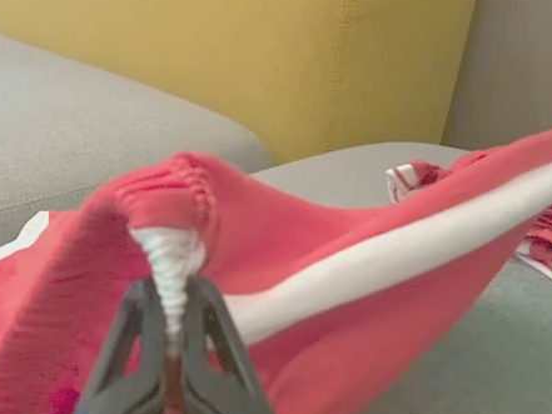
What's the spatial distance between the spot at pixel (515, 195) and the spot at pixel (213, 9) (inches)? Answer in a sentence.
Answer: The distance separating the spot at pixel (515, 195) and the spot at pixel (213, 9) is roughly 31.6 inches.
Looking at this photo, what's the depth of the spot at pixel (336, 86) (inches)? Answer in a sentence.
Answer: Relative to the camera, the spot at pixel (336, 86) sits at a depth of 32.4 inches.
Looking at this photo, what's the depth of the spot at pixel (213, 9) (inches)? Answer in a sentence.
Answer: Relative to the camera, the spot at pixel (213, 9) sits at a depth of 35.7 inches.
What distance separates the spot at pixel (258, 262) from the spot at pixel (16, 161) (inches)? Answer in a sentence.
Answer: Measured point to point, the spot at pixel (258, 262) and the spot at pixel (16, 161) are 21.8 inches apart.
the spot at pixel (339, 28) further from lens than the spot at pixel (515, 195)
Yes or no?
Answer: Yes.
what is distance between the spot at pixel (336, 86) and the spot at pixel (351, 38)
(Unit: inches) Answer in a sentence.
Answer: The distance of the spot at pixel (336, 86) from the spot at pixel (351, 38) is about 2.4 inches.
